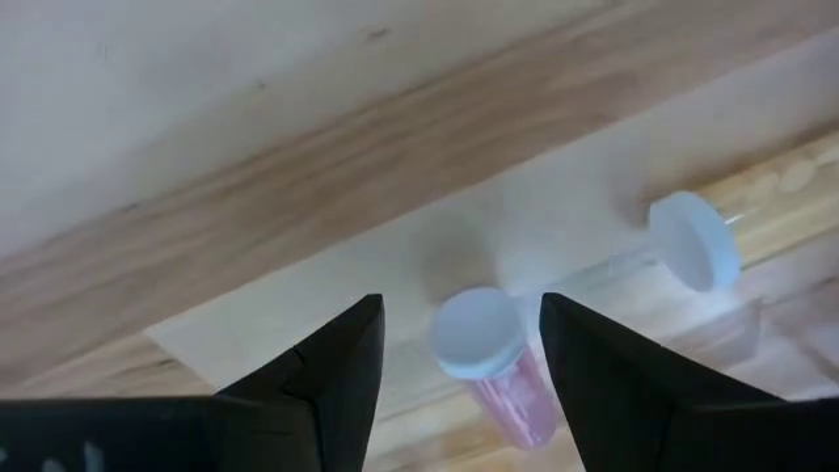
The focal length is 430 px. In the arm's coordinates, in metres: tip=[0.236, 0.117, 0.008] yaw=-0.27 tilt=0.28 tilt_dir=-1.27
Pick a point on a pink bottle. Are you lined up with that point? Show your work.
Pink bottle: pixel (479, 338)
Spot straight below the gripper: (449, 273)
Offset right in the picture: about 0.005 m
Offset up in the picture: about -0.010 m
Picture right, in the arm's axes = (cos(yaw), sin(yaw)) = (cos(-0.27), sin(-0.27)) = (0.964, -0.267)
Picture up, in the arm's axes = (-sin(yaw), cos(yaw)) = (0.267, 0.964)
Move = offset right * picture right + offset up * picture up = 0.005 * (0.964, -0.267) + (-0.010) * (0.267, 0.964) = (0.002, -0.011) m
New position = tip + move = (0.236, 0.117) + (0.002, -0.011) = (0.238, 0.106) m
Distance to move = sqrt(0.002^2 + (-0.011)^2) = 0.011 m
Lined up (within 0.02 m)? 0.011 < 0.02, so yes
